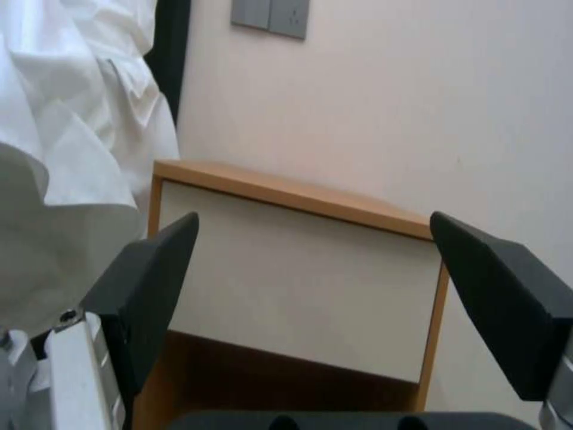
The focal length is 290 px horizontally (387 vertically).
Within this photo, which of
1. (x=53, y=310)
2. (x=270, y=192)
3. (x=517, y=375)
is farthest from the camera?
(x=270, y=192)

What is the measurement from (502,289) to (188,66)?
2.346 feet

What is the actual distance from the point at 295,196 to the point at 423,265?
0.18 metres

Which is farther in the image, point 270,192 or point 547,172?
point 547,172

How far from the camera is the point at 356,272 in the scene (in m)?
0.37

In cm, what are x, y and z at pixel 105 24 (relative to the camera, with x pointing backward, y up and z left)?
(-43.8, 21.7, 27.6)

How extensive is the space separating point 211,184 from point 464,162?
0.62 meters

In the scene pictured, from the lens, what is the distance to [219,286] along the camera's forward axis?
376 mm

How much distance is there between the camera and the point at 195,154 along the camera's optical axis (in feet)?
2.28

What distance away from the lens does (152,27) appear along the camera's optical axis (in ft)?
1.78

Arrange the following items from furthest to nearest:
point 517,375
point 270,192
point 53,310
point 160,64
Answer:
1. point 160,64
2. point 270,192
3. point 53,310
4. point 517,375

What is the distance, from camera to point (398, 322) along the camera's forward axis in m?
0.38

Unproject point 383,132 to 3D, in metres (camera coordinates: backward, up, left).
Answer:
(-0.685, 0.146, -0.225)

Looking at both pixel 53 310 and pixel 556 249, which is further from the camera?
pixel 556 249

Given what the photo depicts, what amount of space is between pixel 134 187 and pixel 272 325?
0.28m

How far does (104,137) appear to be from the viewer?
0.18m

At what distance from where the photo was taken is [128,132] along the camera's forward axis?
1.467 ft

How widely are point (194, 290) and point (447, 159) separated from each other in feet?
2.01

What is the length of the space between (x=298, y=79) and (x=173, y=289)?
2.074 ft

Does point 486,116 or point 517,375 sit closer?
point 517,375

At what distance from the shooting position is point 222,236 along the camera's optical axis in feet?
1.21

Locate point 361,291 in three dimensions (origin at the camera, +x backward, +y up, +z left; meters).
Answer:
(-0.376, -0.073, -0.095)

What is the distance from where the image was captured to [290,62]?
26.49 inches
